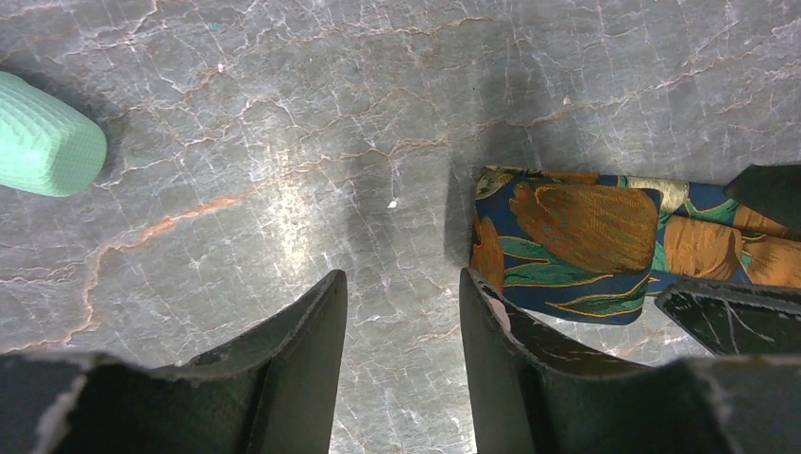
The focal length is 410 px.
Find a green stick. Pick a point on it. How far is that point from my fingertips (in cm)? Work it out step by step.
Where the fingertips would meet: at (401, 279), depth ≈ 14.9 cm
Green stick: at (48, 146), depth ≈ 15.9 cm
Ahead = object depth - fingertip depth = 15.9 - 14.9 = 1.0 cm
Right of the fingertips ≈ -13.9 cm
Down from the fingertips ≈ -5.1 cm
Distance = √(ahead² + right² + down²) = √(1.0² + (-13.9)² + (-5.1)²) = 14.8 cm
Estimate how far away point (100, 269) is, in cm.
20.9
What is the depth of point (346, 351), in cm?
23.2
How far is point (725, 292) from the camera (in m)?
0.106
